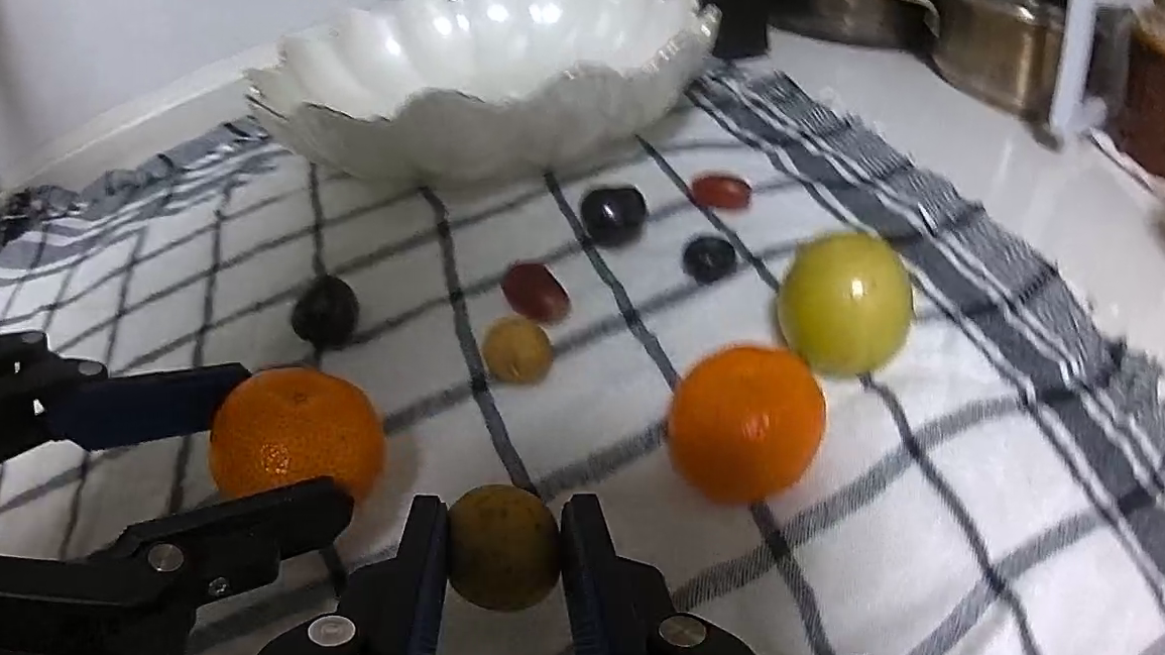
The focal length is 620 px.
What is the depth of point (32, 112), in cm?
39.7
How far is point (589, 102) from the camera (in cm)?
25.6
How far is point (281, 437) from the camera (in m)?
0.139
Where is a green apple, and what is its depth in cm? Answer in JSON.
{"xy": [845, 303], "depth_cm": 17.2}
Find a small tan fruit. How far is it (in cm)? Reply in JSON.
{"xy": [517, 350], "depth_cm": 20.4}
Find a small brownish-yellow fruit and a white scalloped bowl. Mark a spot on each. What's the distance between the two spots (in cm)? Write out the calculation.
Small brownish-yellow fruit: at (502, 547), depth ≈ 11.4 cm
White scalloped bowl: at (495, 76), depth ≈ 42.3 cm
Gap across the image ≈ 23.4 cm
Depth gap = 42.3 - 11.4 = 30.9 cm
Straight-line distance = √(gap across the image² + depth gap²) = √(23.4² + 30.9²) = 38.8 cm
